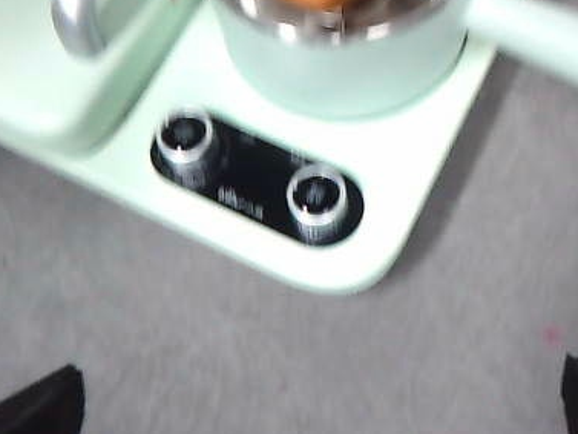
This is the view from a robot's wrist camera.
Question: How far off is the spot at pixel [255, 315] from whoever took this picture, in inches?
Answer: It's about 16.9in away.

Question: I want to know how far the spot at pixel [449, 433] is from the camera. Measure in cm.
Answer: It's roughly 39.2cm from the lens.

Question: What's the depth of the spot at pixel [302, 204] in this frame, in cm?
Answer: Approximately 37.7cm.

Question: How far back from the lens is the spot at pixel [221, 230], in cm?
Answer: Close to 39.7cm.

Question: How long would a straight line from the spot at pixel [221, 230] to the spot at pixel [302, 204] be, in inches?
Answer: Looks like 2.1in.

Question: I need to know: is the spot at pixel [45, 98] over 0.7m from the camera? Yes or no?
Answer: No

